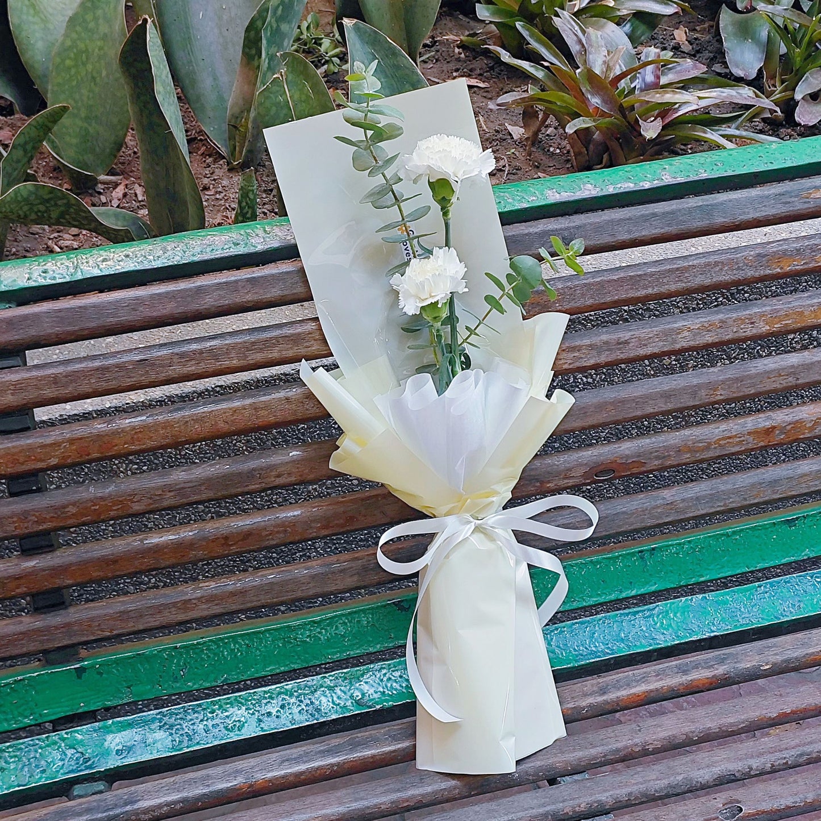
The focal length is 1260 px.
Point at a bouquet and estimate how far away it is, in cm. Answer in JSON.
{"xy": [438, 398], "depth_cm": 92.2}
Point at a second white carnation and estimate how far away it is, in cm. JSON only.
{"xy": [449, 159], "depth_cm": 91.6}
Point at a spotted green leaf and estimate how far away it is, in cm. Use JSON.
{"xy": [159, 134], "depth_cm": 108.7}
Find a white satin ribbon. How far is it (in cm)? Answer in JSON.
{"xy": [505, 540], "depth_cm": 98.1}
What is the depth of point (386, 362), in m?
0.990
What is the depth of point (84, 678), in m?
1.052
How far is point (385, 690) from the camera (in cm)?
105.0
